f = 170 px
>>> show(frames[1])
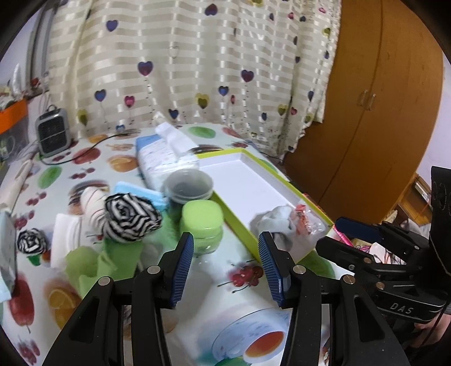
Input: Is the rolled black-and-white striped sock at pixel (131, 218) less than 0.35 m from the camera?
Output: Yes
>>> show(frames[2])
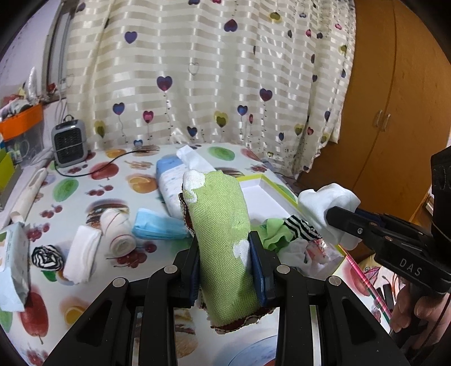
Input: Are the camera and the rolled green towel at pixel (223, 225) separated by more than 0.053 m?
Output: Yes
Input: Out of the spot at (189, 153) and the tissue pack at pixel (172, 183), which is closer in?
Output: Looks like the tissue pack at pixel (172, 183).
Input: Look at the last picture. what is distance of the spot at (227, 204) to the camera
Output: Roughly 0.109 m.
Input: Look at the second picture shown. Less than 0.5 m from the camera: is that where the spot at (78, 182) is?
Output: Yes
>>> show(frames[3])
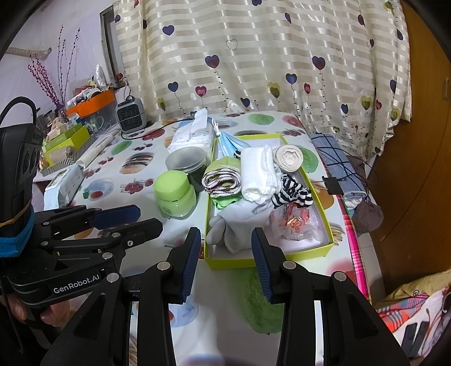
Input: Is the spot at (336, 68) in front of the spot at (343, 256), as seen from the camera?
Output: No
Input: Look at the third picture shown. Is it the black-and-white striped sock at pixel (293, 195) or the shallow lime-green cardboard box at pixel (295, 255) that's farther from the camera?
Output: That's the black-and-white striped sock.
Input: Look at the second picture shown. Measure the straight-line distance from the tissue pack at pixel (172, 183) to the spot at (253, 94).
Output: 0.611 m or so.
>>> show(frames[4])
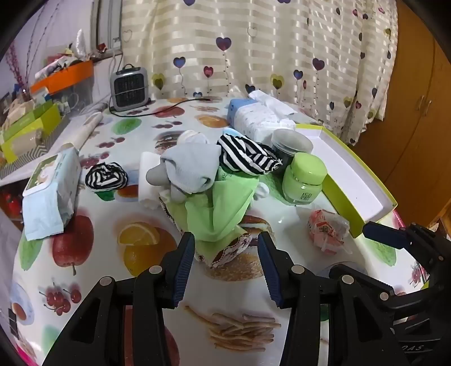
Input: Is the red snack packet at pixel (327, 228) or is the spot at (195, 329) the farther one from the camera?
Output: The red snack packet at pixel (327, 228) is more distant.
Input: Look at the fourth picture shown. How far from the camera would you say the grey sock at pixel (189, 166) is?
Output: It's 0.155 m away.
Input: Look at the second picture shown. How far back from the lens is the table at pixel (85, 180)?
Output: Depth: 0.334 m.
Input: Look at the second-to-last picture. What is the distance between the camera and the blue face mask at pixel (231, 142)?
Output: 0.333 m, roughly.
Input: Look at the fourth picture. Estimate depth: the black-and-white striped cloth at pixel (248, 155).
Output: Approximately 0.194 m.
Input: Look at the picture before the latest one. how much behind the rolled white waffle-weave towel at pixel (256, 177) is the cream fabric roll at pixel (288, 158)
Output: By about 0.053 m.
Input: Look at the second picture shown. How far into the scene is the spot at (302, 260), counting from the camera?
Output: Maybe 0.213 m.
